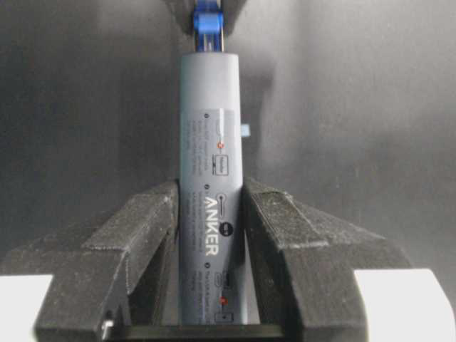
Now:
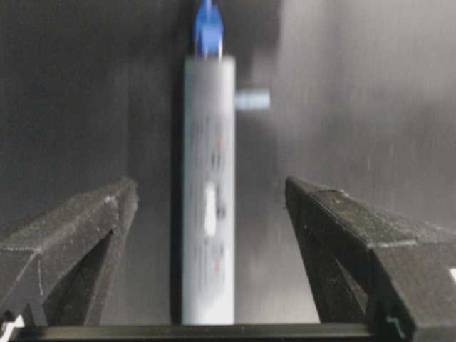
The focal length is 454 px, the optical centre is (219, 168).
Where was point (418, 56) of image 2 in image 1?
[380, 89]
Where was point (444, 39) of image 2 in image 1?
[403, 74]
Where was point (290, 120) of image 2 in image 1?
[269, 146]
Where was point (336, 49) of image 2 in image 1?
[308, 84]
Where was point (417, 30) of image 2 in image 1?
[379, 67]
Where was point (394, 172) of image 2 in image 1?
[361, 190]
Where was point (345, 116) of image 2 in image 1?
[317, 142]
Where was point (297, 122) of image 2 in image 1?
[275, 148]
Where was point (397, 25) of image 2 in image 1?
[361, 62]
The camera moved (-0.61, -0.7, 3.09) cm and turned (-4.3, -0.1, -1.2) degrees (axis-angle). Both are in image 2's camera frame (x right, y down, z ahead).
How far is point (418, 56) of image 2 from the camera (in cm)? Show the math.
In image 1: (380, 89)
Lens distortion: small
With the camera's turn undone = (380, 89) rotated by (4.3, 0.1, 1.2) degrees = (385, 57)
Parallax in x = 385 - 418 = -33 px
Pixels from centre = 385 - 219 = 166 px
Depth = (focal length × move right - pixels from centre × move ahead) / parallax = (454 × (-0.61) - 166 × 3.09) / (-33) = (-276.94 - 512.94) / (-33) = -789.88 / (-33) = 23.9 cm
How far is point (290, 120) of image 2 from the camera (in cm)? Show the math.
In image 1: (269, 146)
Lens distortion: small
With the camera's turn undone = (269, 146) rotated by (4.3, 0.1, 1.2) degrees = (271, 113)
Parallax in x = 271 - 290 = -19 px
Pixels from centre = 271 - 219 = 52 px
Depth = (focal length × move right - pixels from centre × move ahead) / parallax = (454 × (-0.61) - 52 × 3.09) / (-19) = (-276.94 - 160.68) / (-19) = -437.62 / (-19) = 23.0 cm
